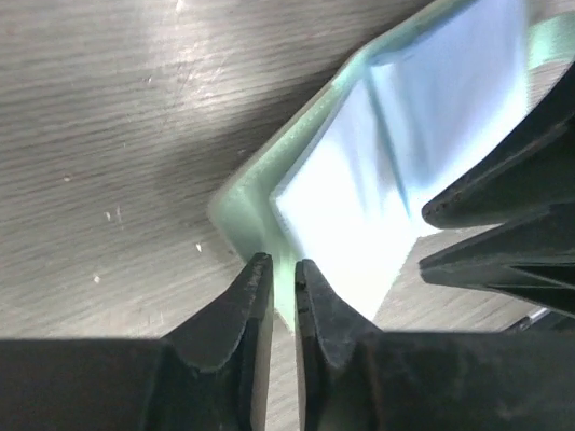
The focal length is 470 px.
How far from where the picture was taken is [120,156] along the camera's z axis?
0.13 metres

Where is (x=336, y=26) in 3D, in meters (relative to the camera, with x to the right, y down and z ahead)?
(0.016, -0.062, 0.151)

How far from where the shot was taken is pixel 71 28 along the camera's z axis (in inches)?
4.38

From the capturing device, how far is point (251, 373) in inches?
3.55

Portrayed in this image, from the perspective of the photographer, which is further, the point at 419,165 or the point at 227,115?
the point at 419,165

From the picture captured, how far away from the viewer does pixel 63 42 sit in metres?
0.11

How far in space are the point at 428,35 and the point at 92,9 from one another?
11.3 centimetres

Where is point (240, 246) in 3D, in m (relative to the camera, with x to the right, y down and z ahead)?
(-0.017, 0.011, 0.167)

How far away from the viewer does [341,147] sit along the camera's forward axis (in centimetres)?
16.7

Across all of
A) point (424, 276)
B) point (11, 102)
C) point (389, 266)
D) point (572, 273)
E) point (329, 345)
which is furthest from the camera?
point (389, 266)

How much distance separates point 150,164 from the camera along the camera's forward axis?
0.454 ft

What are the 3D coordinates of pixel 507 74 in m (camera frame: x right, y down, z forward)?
(0.094, -0.060, 0.197)

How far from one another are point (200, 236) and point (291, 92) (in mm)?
58

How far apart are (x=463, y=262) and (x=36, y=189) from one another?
133 mm

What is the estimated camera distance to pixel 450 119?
190 mm

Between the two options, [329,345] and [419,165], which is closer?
[329,345]

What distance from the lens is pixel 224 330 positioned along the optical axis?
87 millimetres

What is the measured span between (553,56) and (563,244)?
13.0 centimetres

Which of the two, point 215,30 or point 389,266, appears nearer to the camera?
point 215,30

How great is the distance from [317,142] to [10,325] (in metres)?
0.11

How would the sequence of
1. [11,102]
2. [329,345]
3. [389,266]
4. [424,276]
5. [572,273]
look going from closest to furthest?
[329,345], [11,102], [572,273], [424,276], [389,266]

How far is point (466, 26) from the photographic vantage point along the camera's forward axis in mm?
172

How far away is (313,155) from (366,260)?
62 millimetres
